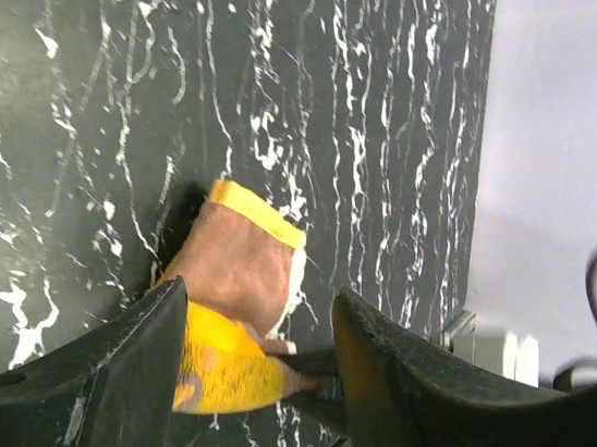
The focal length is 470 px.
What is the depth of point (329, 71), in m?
0.382
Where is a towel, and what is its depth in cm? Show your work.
Pixel: (241, 258)
Edge pixels: (224, 181), (245, 410)
Apparent span = √((245 - 224)² + (410 - 181)²) = 230 px
True span ≈ 13.5 cm
Distance from the camera = focal length · true span / apparent span = 470 · 13.5 / 230 = 27.6 cm
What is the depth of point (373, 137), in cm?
45.6
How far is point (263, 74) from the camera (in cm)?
32.1
